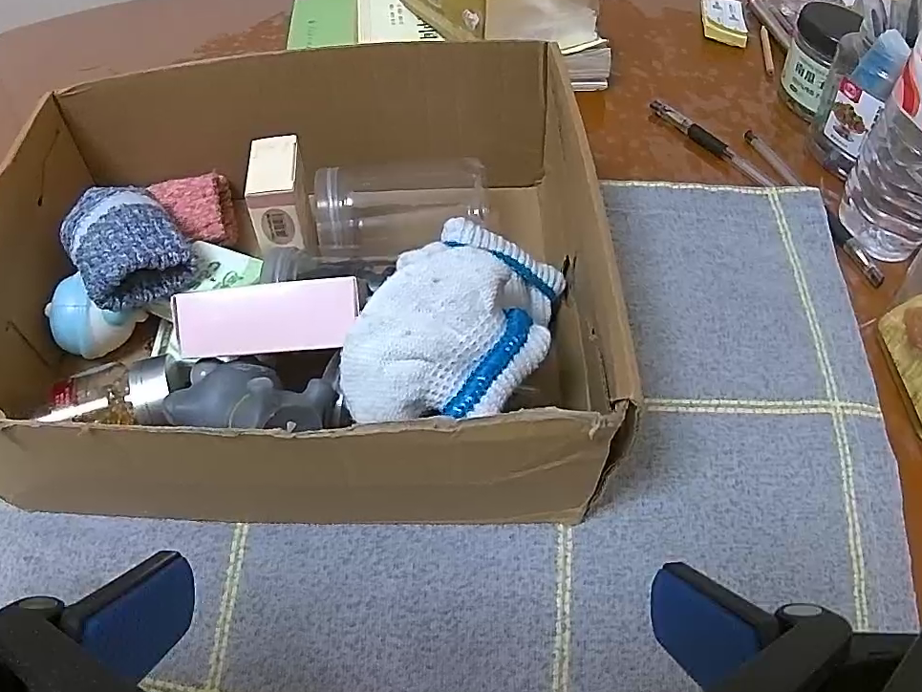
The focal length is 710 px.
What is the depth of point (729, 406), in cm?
33.3
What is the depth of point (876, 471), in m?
0.306
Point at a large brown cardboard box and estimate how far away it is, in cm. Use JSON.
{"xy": [499, 102], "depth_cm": 35.5}
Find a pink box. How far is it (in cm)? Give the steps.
Location: (308, 314)
Edge pixels: (264, 284), (270, 353)
Apparent size = √((270 − 264)² + (353 − 284)²) = 69 px
True size ≈ 2.8 cm
Distance from the camera = focal length × true size ÷ apparent size = 710 × 2.8 ÷ 69 = 28.8 cm
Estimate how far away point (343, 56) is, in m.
0.333
